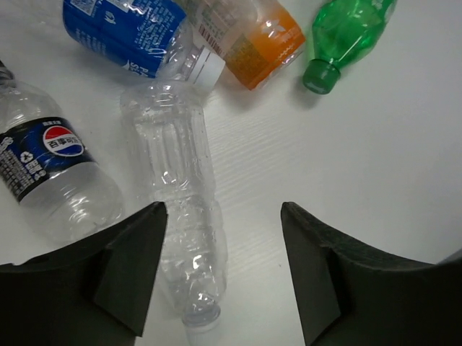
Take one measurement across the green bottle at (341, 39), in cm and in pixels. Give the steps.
Actual size ~ 5.9 cm
Edges: (312, 24), (367, 52)
Size in the image = sqrt((367 - 312)**2 + (52 - 24)**2) = 62 px
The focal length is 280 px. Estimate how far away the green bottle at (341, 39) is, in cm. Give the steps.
Depth = focal length * actual size / size in the image = 280 * 5.9 / 62 = 26.6 cm
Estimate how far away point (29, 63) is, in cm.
22.7
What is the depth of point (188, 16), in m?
0.223
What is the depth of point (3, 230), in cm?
22.5
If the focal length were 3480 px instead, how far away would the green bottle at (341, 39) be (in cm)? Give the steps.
Depth = focal length * actual size / size in the image = 3480 * 5.9 / 62 = 331.2 cm
